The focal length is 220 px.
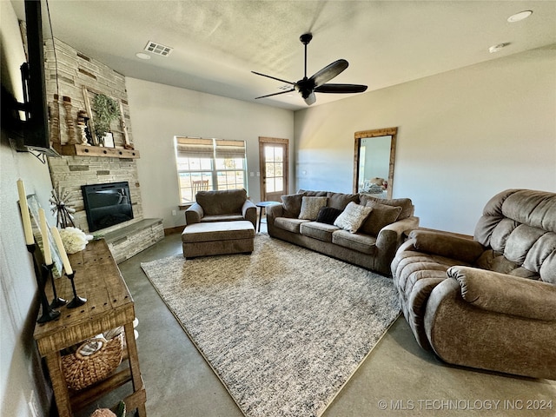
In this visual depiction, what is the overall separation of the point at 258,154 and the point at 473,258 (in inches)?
193

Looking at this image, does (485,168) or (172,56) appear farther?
(485,168)

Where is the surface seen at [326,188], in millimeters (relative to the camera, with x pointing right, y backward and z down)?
(1323, -6145, -560)

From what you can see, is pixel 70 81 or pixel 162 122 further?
pixel 162 122

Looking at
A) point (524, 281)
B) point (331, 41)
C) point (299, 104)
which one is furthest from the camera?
point (299, 104)

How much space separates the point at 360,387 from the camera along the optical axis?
1.40 m

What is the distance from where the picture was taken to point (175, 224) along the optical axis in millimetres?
4742

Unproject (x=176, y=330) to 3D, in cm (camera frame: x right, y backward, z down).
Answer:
(-86, -190, 104)

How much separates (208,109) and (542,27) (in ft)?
16.8

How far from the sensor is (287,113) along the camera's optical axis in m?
6.52

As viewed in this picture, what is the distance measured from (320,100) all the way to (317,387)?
571cm

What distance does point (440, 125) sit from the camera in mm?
4074

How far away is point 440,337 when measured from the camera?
1.46m

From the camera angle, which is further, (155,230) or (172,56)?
(155,230)

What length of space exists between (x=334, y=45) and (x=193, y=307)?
3542mm

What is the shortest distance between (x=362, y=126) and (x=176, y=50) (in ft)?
13.0

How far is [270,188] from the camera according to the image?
21.4 feet

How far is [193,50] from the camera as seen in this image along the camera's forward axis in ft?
9.84

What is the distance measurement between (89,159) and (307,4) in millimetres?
3445

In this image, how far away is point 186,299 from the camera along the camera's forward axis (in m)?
2.31

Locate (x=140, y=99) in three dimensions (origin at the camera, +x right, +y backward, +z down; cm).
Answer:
(-249, -405, -197)

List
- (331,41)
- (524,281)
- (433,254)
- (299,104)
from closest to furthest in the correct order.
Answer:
(524,281), (433,254), (331,41), (299,104)

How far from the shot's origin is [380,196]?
5133mm
